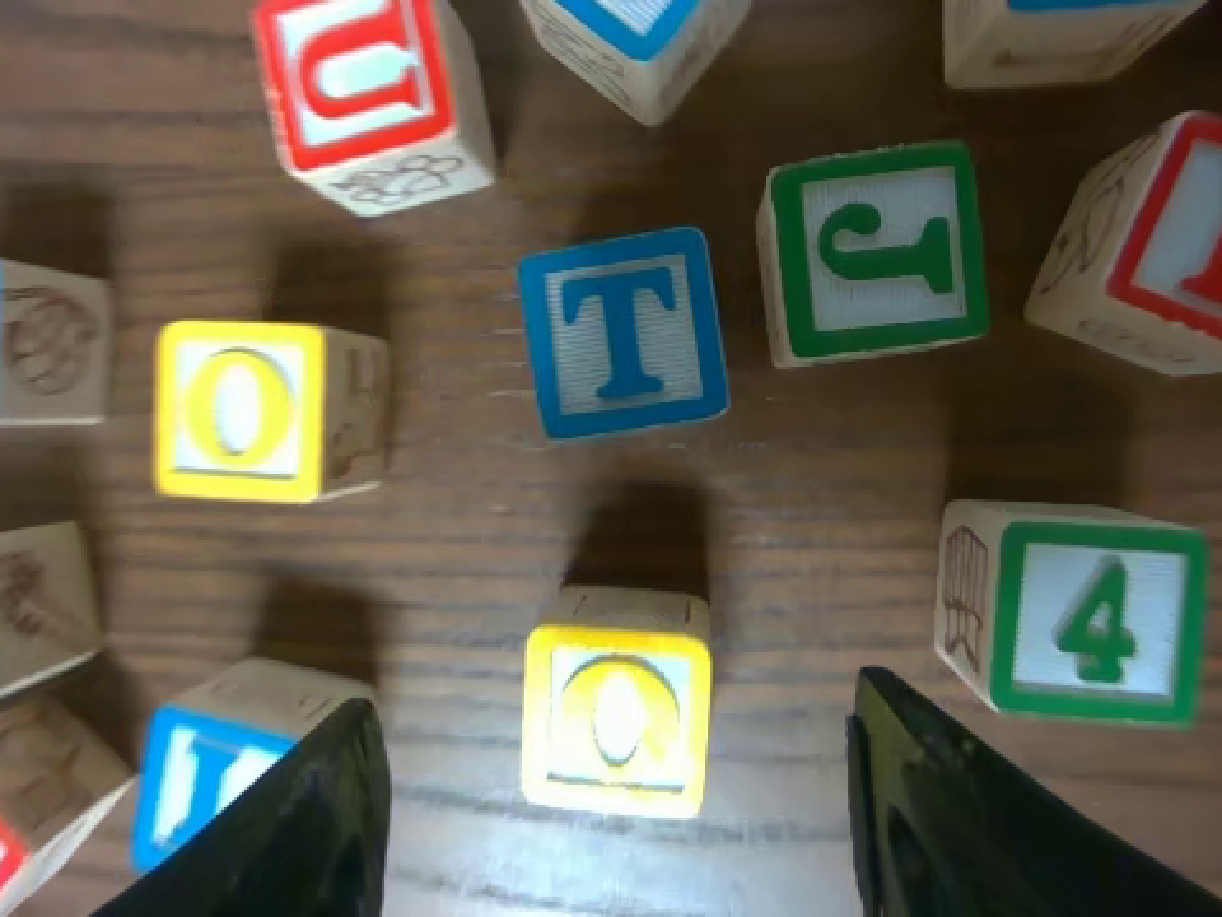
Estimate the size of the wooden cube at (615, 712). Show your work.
True size: about 3.8 cm
Edge pixels: (610, 814), (623, 590)
Size in pixels = sqrt((623 - 610)^2 + (814 - 590)^2) = 224 px
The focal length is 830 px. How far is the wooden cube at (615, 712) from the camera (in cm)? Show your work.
Distance from the camera = focal length * true size / size in pixels = 830 * 3.8 / 224 = 14.1 cm
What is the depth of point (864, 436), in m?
0.16
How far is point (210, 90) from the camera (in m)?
0.17
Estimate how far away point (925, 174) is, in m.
0.12
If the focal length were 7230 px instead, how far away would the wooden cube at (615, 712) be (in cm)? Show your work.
Distance from the camera = focal length * true size / size in pixels = 7230 * 3.8 / 224 = 122.7 cm
